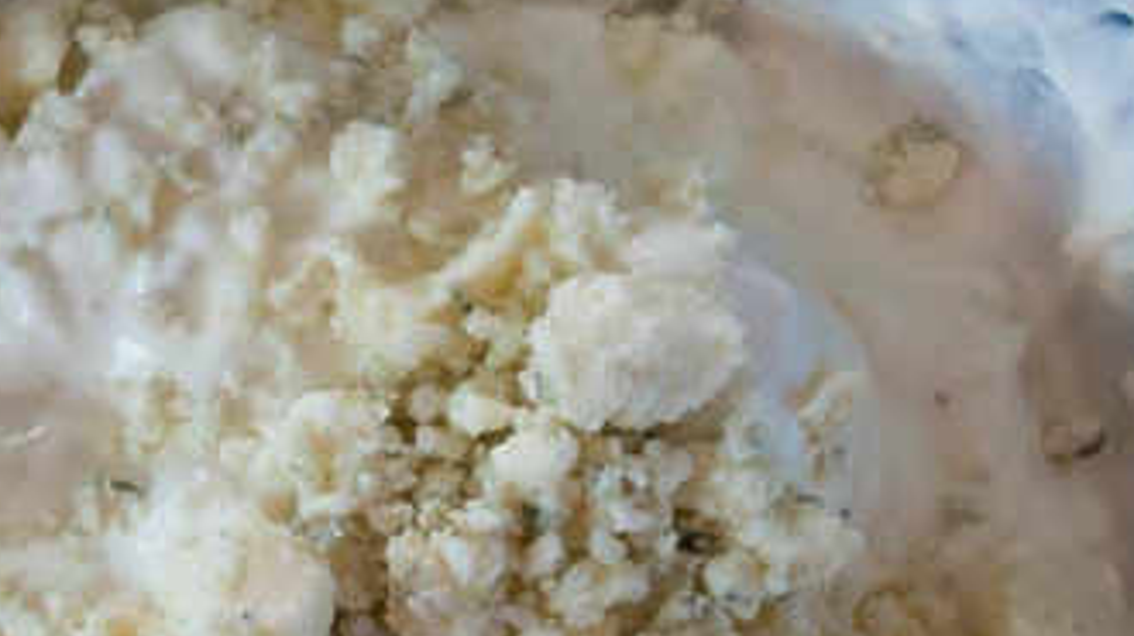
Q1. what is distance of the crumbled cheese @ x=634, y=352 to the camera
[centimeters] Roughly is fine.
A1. 26 cm

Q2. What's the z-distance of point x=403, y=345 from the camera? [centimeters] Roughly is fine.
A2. 27 cm

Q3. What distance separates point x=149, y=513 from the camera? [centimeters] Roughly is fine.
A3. 28 cm

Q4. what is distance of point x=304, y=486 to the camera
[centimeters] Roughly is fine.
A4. 27 cm

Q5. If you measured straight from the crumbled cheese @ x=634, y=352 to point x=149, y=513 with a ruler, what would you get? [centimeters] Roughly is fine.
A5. 4 cm

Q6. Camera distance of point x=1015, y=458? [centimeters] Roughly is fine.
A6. 29 cm

